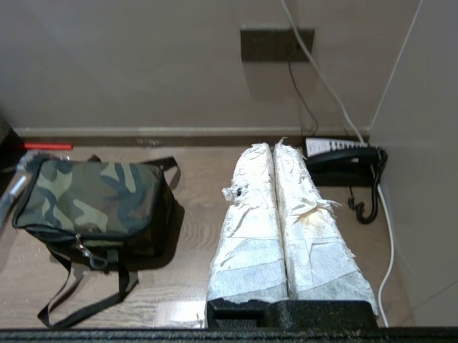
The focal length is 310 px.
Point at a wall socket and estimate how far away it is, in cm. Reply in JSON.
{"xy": [270, 45], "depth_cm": 74.4}
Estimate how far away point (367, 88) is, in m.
0.85
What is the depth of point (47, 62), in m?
0.80
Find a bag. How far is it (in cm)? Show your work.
Location: (96, 207)
Edge pixels: (96, 313), (97, 158)
Size in pixels = √((97 - 96)² + (313 - 158)²) = 155 px
Actual size ≈ 37.6 cm
Depth = focal length · actual size / size in pixels = 310 · 37.6 / 155 = 75.2 cm
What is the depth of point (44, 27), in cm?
72.4
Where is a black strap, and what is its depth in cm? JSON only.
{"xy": [128, 281], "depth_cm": 73.4}
